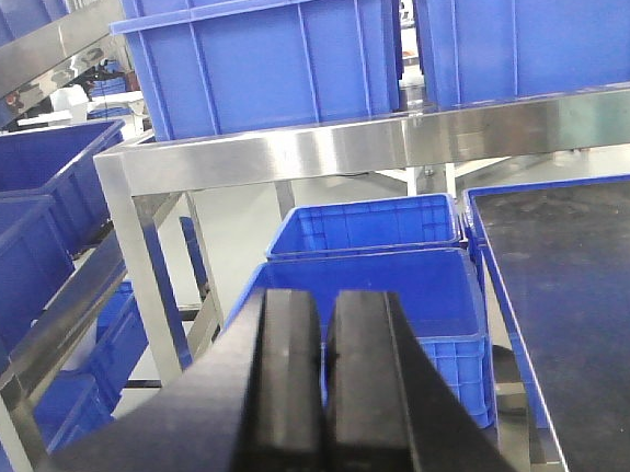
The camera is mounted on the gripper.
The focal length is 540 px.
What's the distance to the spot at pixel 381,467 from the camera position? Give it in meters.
It's 0.077 meters away.
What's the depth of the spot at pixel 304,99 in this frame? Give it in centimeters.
Approximately 65.8 centimeters.
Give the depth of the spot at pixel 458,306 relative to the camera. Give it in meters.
It's roughly 1.132 meters from the lens.
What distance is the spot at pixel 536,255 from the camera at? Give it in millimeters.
About 479 millimeters.
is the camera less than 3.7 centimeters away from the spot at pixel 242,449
No.
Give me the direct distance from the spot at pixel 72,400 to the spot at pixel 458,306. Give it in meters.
My estimate is 0.817 meters.
